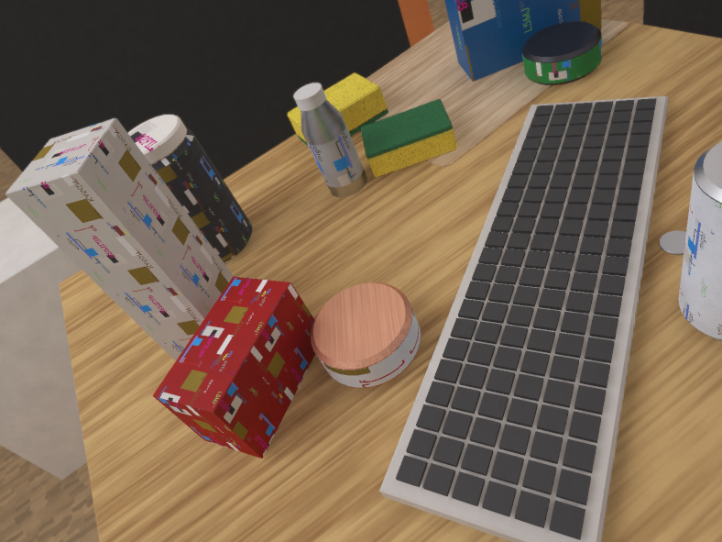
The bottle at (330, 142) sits 549mm from the camera.
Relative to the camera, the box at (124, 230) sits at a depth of 388mm.
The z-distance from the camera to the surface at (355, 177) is 586mm.
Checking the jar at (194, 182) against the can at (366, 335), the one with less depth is the can.
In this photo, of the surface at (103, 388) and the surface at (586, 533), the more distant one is the surface at (103, 388).
